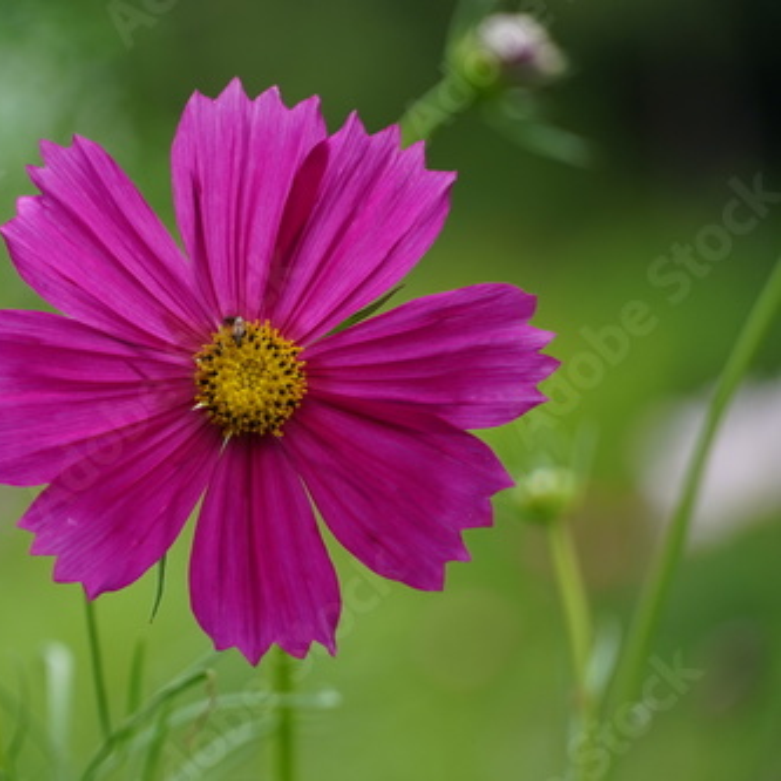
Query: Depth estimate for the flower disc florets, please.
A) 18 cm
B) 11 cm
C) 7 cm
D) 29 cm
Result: D) 29 cm
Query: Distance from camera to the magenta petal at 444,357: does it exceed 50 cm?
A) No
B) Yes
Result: A) No
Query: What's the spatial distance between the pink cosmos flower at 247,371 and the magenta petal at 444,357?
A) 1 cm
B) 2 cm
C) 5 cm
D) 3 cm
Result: D) 3 cm
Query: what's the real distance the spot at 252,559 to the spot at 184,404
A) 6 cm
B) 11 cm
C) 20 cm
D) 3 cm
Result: D) 3 cm
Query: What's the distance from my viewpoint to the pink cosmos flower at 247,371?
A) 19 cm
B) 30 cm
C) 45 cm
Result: B) 30 cm
